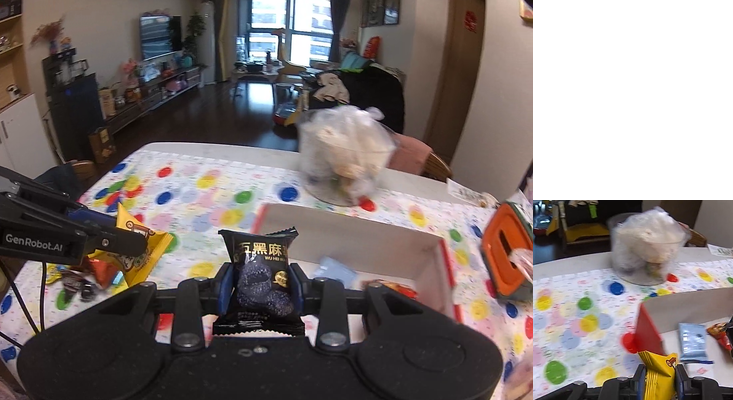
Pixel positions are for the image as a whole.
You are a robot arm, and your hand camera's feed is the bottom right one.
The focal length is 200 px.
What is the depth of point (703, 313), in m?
0.465
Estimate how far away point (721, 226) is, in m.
1.109
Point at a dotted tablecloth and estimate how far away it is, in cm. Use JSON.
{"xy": [561, 315], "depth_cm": 42.5}
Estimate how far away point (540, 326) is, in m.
0.390
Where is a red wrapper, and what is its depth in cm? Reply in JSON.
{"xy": [718, 332], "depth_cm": 45.3}
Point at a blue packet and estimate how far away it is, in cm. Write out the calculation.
Location: (693, 341)
Edge pixels: (679, 344), (706, 342)
Span in the image = sqrt((706 - 679)^2 + (344 - 342)^2) = 27 px
True span: about 5.7 cm
Depth = focal length * true span / span in the image = 200 * 5.7 / 27 = 42.2 cm
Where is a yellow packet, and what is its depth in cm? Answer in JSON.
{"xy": [658, 384], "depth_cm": 13.6}
